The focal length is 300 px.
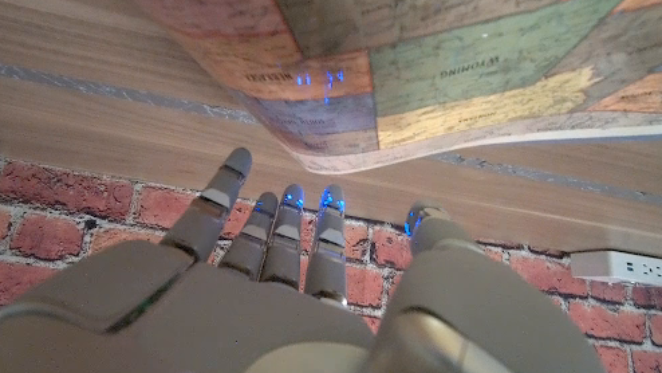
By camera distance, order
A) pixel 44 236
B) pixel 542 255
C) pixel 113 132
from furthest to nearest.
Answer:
pixel 542 255 → pixel 44 236 → pixel 113 132

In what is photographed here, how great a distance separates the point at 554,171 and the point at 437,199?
0.129m

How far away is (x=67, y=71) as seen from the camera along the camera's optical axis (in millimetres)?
209

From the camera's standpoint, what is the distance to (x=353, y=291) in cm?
49.8

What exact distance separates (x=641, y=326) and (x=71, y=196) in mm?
1081

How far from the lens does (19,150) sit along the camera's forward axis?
374 millimetres

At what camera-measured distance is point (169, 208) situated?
45.3 cm

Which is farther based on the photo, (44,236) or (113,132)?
(44,236)

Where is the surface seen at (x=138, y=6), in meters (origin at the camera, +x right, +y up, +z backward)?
(-0.100, 0.085, -0.154)

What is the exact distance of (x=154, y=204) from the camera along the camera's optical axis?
1.473 feet

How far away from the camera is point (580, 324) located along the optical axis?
2.004ft

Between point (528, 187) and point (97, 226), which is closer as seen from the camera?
point (528, 187)

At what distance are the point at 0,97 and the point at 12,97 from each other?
14 millimetres

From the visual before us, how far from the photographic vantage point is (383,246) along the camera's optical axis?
53.4 centimetres

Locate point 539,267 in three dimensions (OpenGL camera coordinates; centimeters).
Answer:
(41.1, -15.2, -61.7)

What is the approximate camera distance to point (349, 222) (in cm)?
52.8

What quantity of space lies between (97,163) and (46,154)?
65mm

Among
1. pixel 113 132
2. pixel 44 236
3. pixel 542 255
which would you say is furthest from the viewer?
pixel 542 255

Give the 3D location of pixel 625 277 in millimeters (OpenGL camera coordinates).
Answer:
(515, -151, -557)

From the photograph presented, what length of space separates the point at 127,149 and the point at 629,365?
94.8cm

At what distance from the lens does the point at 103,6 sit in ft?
0.513

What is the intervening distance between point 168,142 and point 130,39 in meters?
0.148

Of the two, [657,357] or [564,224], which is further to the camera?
[657,357]
